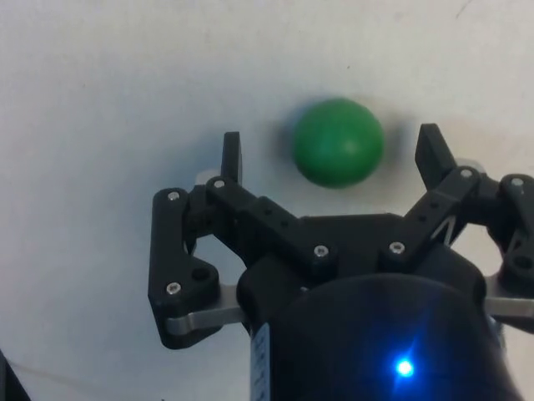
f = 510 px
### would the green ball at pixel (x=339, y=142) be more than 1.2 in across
yes

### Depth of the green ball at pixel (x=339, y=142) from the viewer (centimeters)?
22.9 cm

